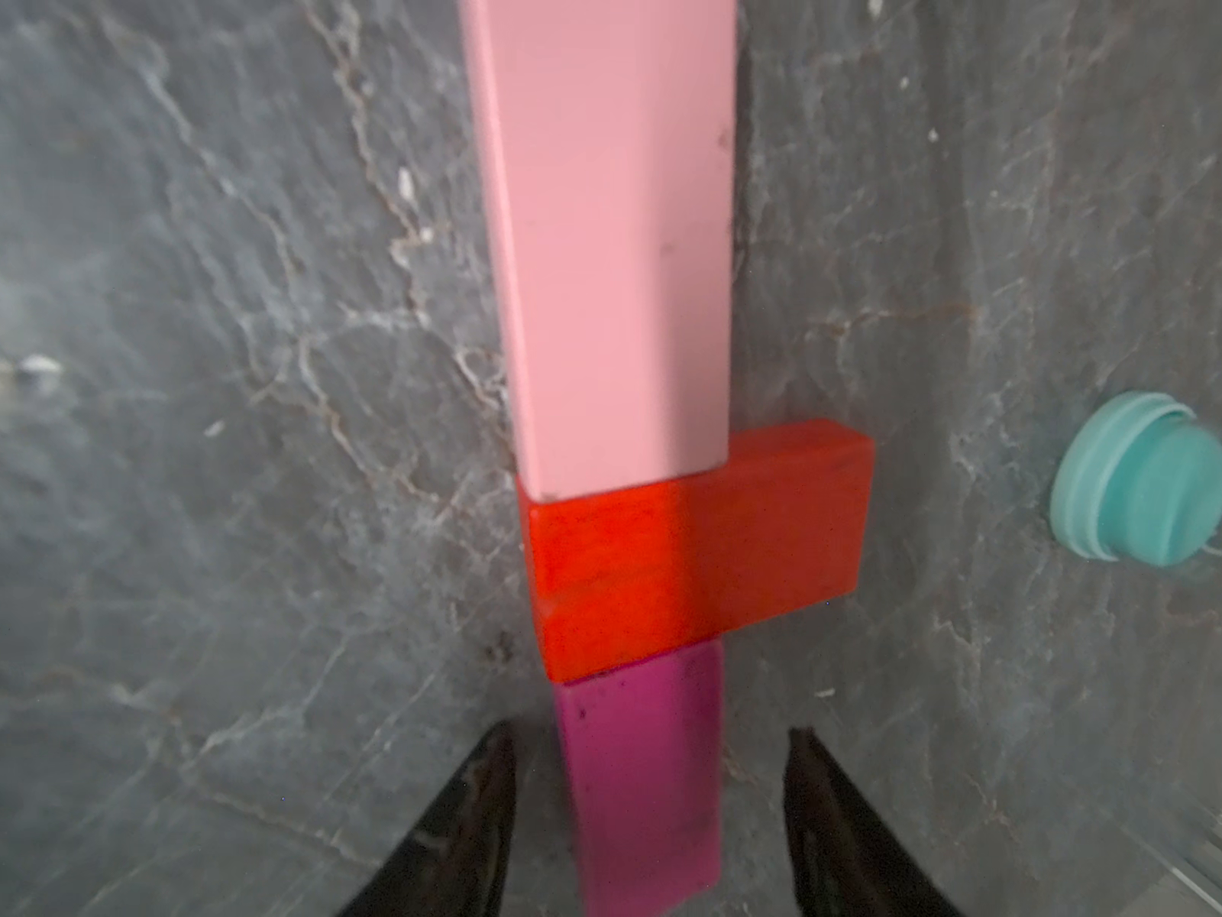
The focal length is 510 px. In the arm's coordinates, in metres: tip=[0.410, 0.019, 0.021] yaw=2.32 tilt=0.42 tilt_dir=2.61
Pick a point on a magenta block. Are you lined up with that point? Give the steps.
Magenta block: pixel (641, 778)
Where the gripper would land: (659, 753)
Offset right in the image ≈ -0.006 m
Offset up in the image ≈ 0.000 m
Image right, in the arm's axes = (cos(yaw), sin(yaw)) = (cos(2.32), sin(2.32)) = (-0.681, 0.732)
Image up, in the arm's axes = (-sin(yaw), cos(yaw)) = (-0.732, -0.681)
Move = offset right × image right + offset up × image up = -0.006 × (-0.681, 0.732) + 0.000 × (-0.732, -0.681) = (0.004, -0.004) m
Goal = tip + move = (0.410, 0.019) + (0.004, -0.004) = (0.414, 0.015) m
Distance to move = √(0.004² + (-0.004)²) = 0.006 m
Lined up (within 0.02 m)? 0.006 < 0.02, so yes
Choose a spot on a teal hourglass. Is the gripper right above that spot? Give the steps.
Teal hourglass: pixel (1140, 476)
Where the gripper would land: (659, 753)
Offset right in the image ≈ 0.121 m
Offset up in the image ≈ 0.036 m
Image right, in the arm's axes = (cos(yaw), sin(yaw)) = (cos(2.32), sin(2.32)) = (-0.681, 0.732)
Image up, in the arm's axes = (-sin(yaw), cos(yaw)) = (-0.732, -0.681)
Move = offset right × image right + offset up × image up = 0.121 × (-0.681, 0.732) + 0.036 × (-0.732, -0.681) = (-0.109, 0.064) m
Goal = tip + move = (0.410, 0.019) + (-0.109, 0.064) = (0.301, 0.083) m
Distance to move = √((-0.109)² + 0.064²) = 0.126 m
Lined up (within 0.02 m)? 0.126 ≥ 0.02, so no
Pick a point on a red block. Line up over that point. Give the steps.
Red block: pixel (696, 549)
Where the gripper would land: (659, 753)
Offset right in the image ≈ 0.003 m
Offset up in the image ≈ 0.040 m
Image right, in the arm's axes = (cos(yaw), sin(yaw)) = (cos(2.32), sin(2.32)) = (-0.681, 0.732)
Image up, in the arm's axes = (-sin(yaw), cos(yaw)) = (-0.732, -0.681)
Move = offset right × image right + offset up × image up = 0.003 × (-0.681, 0.732) + 0.040 × (-0.732, -0.681) = (-0.031, -0.025) m
Goal = tip + move = (0.410, 0.019) + (-0.031, -0.025) = (0.379, -0.006) m
Distance to move = √((-0.031)² + (-0.025)²) = 0.040 m
Lined up before the move (within 0.02 m)? 0.040 ≥ 0.02, so no
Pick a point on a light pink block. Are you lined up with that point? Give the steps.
Light pink block: pixel (615, 238)
Where the gripper would land: (659, 753)
Offset right in the image ≈ -0.009 m
Offset up in the image ≈ 0.082 m
Image right, in the arm's axes = (cos(yaw), sin(yaw)) = (cos(2.32), sin(2.32)) = (-0.681, 0.732)
Image up, in the arm's axes = (-sin(yaw), cos(yaw)) = (-0.732, -0.681)
Move = offset right × image right + offset up × image up = -0.009 × (-0.681, 0.732) + 0.082 × (-0.732, -0.681) = (-0.054, -0.062) m
Goal = tip + move = (0.410, 0.019) + (-0.054, -0.062) = (0.356, -0.043) m
Distance to move = √((-0.054)² + (-0.062)²) = 0.082 m
Lined up (within 0.02 m)? 0.082 ≥ 0.02, so no
